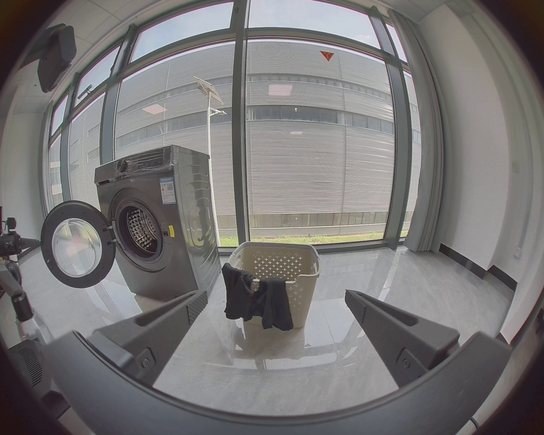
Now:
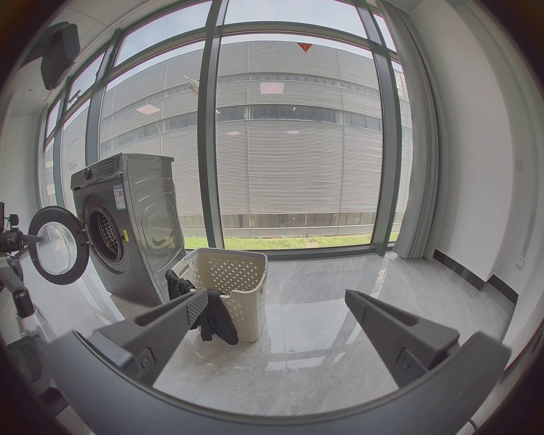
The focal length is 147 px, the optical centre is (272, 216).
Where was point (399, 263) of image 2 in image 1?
[410, 255]
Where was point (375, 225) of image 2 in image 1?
[388, 222]
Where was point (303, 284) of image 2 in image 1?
[331, 275]
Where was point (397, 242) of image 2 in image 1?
[407, 237]
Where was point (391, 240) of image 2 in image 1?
[402, 236]
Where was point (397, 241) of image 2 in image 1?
[407, 236]
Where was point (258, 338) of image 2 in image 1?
[304, 323]
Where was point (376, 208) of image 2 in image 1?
[385, 207]
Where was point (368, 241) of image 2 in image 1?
[381, 237]
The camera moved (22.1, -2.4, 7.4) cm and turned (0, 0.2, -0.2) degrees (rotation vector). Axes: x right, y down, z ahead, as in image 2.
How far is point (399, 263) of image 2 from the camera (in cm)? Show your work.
Same point in image 1: (410, 255)
Lens distortion: too large to triangulate
Depth ≈ 103.1 cm
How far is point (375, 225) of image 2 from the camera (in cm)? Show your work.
Same point in image 1: (388, 222)
Lens distortion: too large to triangulate
Depth ≈ 124.5 cm
